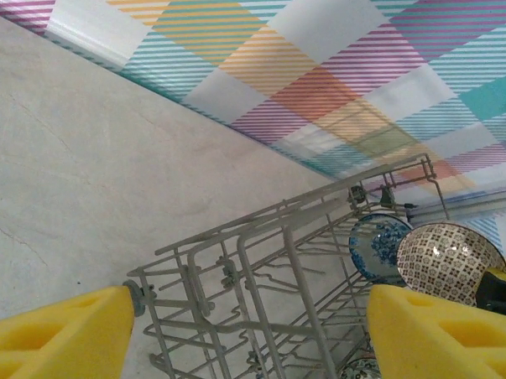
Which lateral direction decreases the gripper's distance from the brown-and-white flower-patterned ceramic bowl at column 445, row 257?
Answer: right
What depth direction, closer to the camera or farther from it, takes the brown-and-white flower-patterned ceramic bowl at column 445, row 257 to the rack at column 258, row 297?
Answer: closer
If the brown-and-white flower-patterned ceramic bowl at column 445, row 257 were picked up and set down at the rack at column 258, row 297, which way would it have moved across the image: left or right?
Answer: left
